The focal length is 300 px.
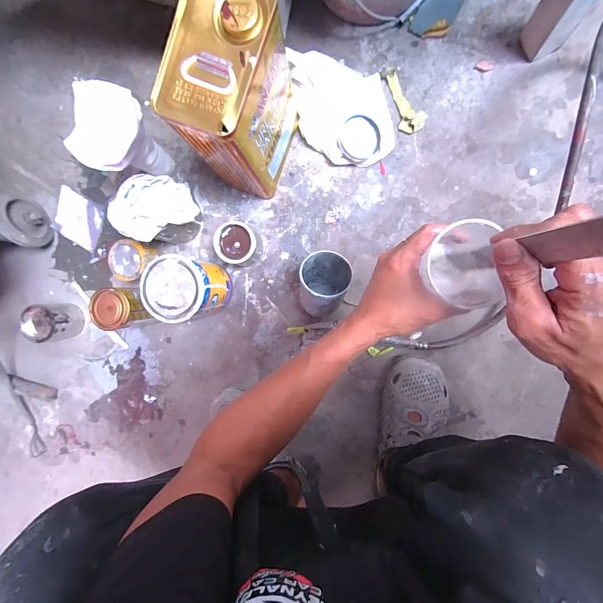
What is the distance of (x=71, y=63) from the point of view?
2.071ft

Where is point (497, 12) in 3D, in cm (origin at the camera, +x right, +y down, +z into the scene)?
(34.6, -50.9, 53.4)

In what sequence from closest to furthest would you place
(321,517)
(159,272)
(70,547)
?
(70,547)
(321,517)
(159,272)

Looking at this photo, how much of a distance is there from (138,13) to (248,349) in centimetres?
69.2

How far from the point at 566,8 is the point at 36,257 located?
1.033 metres

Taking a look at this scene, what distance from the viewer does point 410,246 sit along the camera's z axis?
29.1cm

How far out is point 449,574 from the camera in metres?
0.191

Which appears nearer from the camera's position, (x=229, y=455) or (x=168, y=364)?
(x=229, y=455)

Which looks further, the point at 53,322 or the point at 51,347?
the point at 51,347

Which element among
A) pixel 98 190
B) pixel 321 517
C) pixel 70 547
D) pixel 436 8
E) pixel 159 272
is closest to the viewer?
pixel 70 547

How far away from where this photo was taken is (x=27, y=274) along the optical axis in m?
0.676

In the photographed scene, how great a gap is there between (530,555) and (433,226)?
0.244m

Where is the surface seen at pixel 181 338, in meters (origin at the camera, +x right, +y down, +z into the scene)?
(-0.248, 0.077, 0.628)

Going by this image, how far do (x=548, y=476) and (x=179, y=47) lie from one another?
1.700 feet

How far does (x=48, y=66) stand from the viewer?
0.634 meters

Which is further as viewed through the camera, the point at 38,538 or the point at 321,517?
the point at 321,517

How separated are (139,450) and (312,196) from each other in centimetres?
64.6

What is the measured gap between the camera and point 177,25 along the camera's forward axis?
1.117ft

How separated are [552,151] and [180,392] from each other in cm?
83.2

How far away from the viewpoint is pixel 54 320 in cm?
58.6

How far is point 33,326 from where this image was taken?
0.605 m

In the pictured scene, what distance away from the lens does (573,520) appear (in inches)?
6.72

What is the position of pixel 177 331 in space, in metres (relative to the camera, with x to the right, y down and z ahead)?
(-0.258, 0.062, 0.627)
